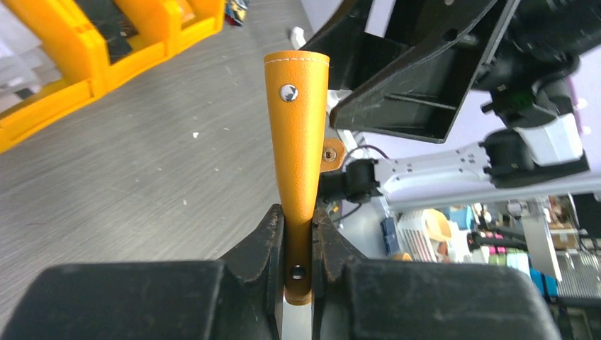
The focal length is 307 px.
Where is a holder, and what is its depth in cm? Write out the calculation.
Location: (298, 135)
Edge pixels: (296, 51), (296, 299)
Size in pixels = 299 - 51 = 248 px
Physical size ~ 10.0 cm
Depth = focal length * physical size / size in pixels = 307 * 10.0 / 248 = 12.4 cm
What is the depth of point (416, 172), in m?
0.57
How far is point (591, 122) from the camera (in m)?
0.67
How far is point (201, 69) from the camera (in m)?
0.50
